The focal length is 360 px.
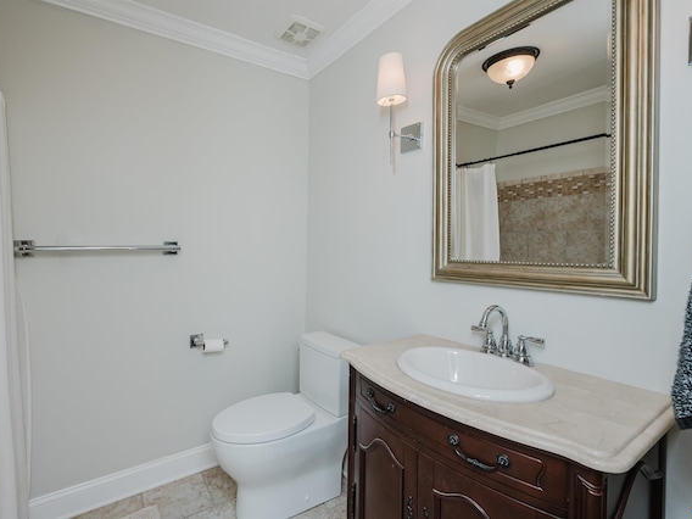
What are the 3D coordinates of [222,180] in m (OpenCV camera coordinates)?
(-0.72, -0.46, 2.09)

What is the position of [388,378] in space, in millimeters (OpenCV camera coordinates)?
(122, 352, 1082)

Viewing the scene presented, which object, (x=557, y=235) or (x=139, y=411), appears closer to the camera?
(x=557, y=235)

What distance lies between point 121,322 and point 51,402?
449 mm

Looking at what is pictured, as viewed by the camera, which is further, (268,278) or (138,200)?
(268,278)

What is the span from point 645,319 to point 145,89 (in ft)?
7.51

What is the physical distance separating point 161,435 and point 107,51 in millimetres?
1996

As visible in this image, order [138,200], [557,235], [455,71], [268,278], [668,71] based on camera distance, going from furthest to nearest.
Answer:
[268,278]
[138,200]
[455,71]
[557,235]
[668,71]

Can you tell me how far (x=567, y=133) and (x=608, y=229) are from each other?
0.35m

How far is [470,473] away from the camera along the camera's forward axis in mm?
887

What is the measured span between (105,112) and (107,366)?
1261 millimetres

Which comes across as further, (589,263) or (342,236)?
(342,236)

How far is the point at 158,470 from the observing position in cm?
190

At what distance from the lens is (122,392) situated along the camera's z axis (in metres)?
1.82

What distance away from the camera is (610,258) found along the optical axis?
107 centimetres

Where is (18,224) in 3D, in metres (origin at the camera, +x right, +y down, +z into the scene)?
(-1.47, -0.16, 1.58)

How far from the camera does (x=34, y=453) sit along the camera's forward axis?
5.31 feet

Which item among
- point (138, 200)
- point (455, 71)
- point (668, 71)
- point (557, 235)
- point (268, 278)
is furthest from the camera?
point (268, 278)

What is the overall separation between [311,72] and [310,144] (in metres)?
0.45

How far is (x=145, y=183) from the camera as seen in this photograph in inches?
73.3

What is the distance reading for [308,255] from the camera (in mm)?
2412

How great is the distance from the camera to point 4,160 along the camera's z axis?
1473 millimetres

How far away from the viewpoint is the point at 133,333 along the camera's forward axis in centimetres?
184
